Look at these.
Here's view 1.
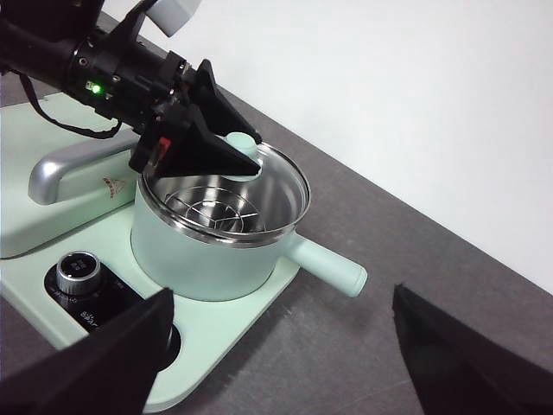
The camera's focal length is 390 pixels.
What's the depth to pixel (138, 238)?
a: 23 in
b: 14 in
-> b: 14 in
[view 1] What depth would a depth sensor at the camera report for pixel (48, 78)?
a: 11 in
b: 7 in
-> a: 11 in
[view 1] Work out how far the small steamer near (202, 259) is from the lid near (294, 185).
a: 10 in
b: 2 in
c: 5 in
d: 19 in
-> c: 5 in
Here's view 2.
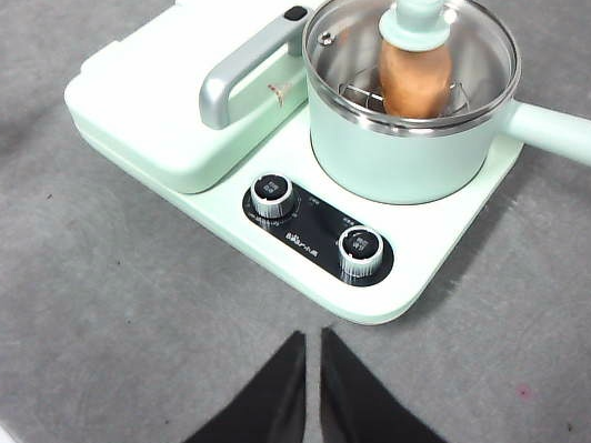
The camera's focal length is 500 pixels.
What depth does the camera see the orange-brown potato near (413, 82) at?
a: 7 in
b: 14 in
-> b: 14 in
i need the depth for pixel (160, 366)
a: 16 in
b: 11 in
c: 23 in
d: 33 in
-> a: 16 in
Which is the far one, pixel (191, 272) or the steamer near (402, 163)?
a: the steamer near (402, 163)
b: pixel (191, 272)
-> b: pixel (191, 272)
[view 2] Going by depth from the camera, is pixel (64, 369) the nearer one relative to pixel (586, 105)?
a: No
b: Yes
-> b: Yes
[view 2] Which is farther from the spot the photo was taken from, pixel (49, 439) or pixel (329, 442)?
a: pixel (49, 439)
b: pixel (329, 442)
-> a: pixel (49, 439)
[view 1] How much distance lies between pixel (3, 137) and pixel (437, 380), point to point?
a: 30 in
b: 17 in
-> b: 17 in
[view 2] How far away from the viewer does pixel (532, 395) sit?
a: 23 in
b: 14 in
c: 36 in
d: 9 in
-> b: 14 in
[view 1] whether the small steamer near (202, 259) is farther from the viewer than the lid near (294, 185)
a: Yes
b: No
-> b: No
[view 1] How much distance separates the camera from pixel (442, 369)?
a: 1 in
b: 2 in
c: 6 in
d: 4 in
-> d: 4 in
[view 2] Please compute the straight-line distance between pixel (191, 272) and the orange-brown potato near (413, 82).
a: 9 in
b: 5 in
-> a: 9 in
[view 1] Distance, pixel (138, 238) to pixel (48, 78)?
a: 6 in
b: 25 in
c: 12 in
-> a: 6 in
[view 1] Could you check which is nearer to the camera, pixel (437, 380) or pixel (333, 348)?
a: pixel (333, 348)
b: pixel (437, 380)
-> b: pixel (437, 380)
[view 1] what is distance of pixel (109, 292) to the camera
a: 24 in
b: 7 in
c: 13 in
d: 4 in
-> c: 13 in
